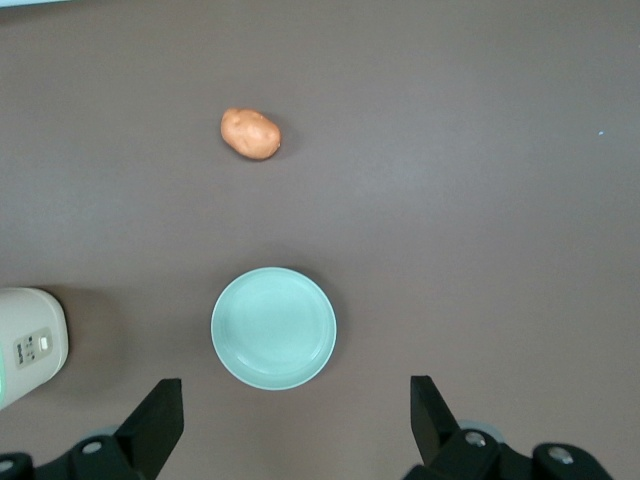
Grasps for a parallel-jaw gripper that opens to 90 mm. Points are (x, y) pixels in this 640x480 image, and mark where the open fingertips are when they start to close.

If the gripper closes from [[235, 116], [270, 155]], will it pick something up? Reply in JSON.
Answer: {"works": false, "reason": "finger_hits_object"}

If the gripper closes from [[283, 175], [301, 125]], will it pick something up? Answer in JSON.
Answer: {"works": false, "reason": "misses"}

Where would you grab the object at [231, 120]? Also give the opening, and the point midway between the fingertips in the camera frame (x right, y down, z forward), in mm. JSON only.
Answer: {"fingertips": [[241, 161], [262, 109]], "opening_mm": 86, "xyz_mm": [-111, -160, 586]}

